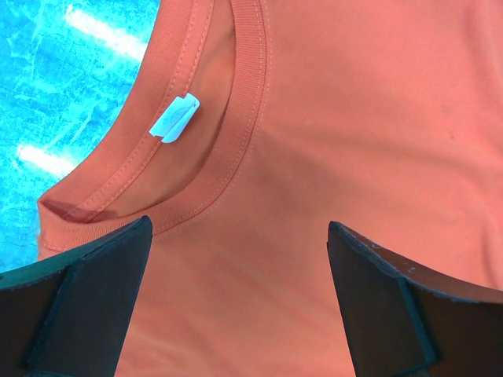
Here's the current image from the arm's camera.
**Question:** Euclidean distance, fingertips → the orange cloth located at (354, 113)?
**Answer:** The orange cloth located at (354, 113) is 12.5 centimetres away.

